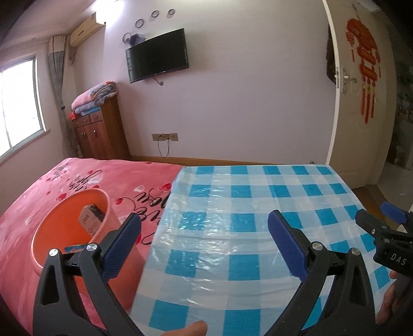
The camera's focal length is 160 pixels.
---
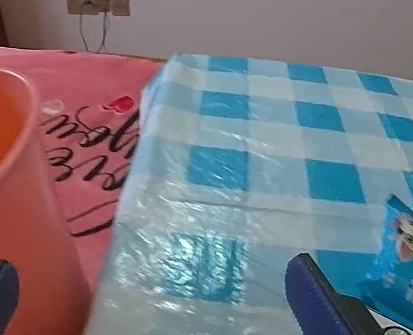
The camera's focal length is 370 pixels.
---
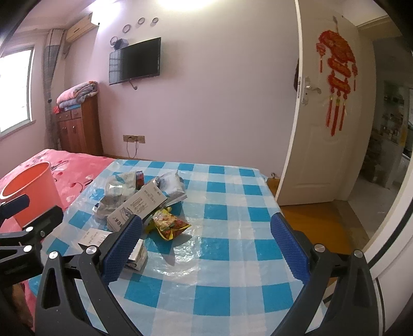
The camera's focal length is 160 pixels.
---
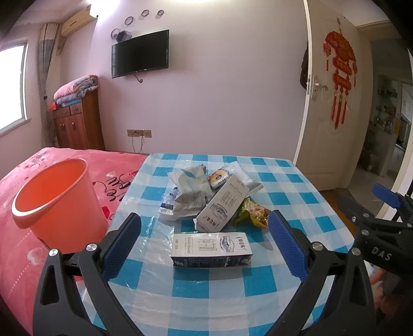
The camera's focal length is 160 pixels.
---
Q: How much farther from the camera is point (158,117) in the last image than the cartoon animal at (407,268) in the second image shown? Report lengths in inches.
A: 53.5 inches
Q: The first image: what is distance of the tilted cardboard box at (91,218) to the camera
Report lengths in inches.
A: 10.2 inches
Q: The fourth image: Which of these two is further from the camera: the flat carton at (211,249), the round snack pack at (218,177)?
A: the round snack pack
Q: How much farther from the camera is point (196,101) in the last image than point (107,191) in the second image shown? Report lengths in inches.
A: 38.1 inches
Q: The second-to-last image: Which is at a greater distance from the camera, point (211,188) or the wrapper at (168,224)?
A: point (211,188)
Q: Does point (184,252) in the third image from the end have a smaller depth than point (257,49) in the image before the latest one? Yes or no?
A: yes
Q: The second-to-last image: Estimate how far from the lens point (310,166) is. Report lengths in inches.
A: 43.0 inches
